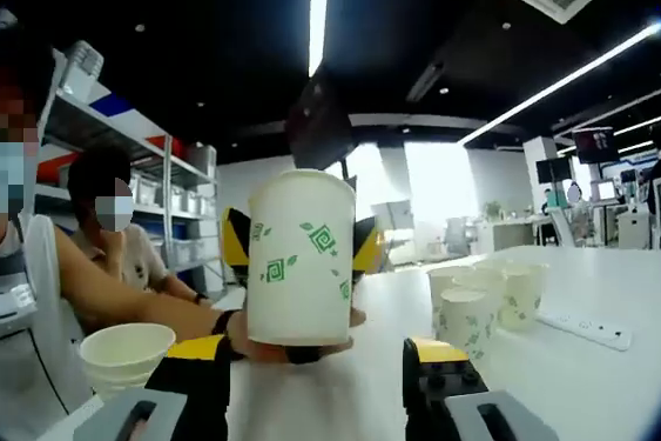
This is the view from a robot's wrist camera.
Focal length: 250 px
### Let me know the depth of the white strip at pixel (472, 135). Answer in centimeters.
430.0

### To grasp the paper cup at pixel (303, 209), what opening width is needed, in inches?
2.3

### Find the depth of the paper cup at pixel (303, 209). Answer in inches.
5.3

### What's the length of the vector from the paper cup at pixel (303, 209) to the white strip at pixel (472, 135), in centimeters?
573.2

